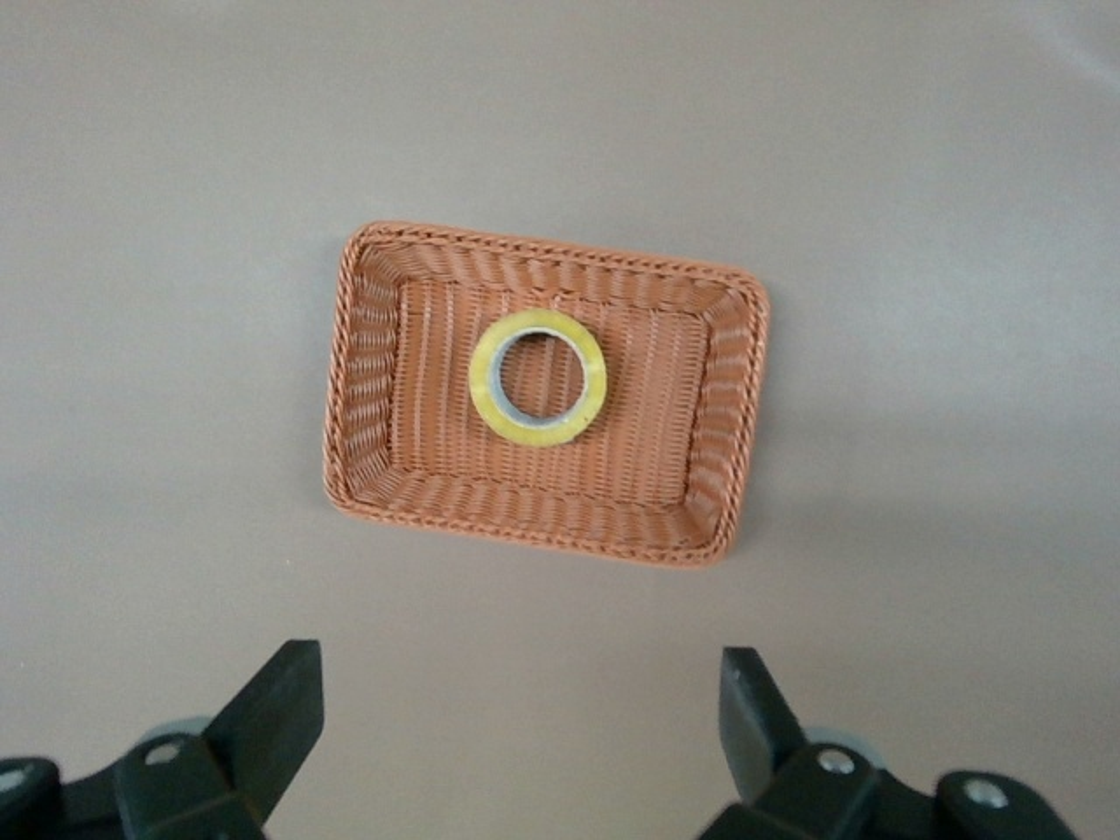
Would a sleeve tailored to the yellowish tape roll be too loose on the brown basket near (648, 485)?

no

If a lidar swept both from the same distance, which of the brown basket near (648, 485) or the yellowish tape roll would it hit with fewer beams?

the yellowish tape roll

